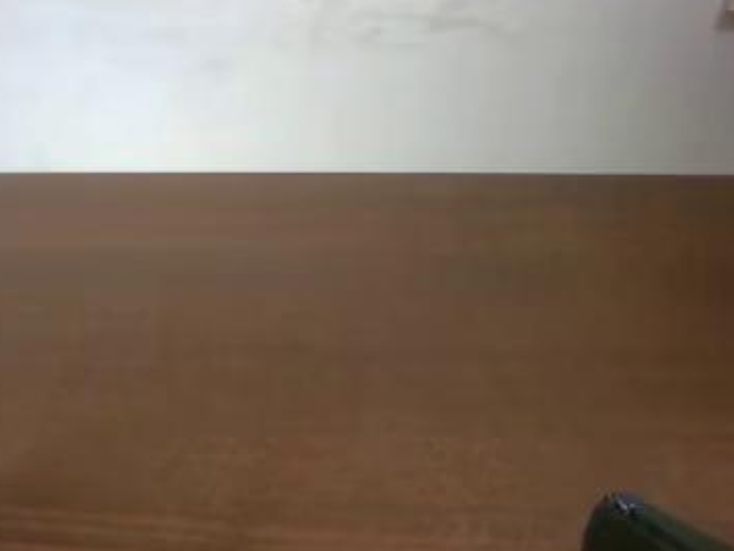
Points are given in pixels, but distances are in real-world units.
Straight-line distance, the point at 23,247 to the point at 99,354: 0.162m.
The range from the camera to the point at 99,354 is 0.385m.
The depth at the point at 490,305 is 0.457m.
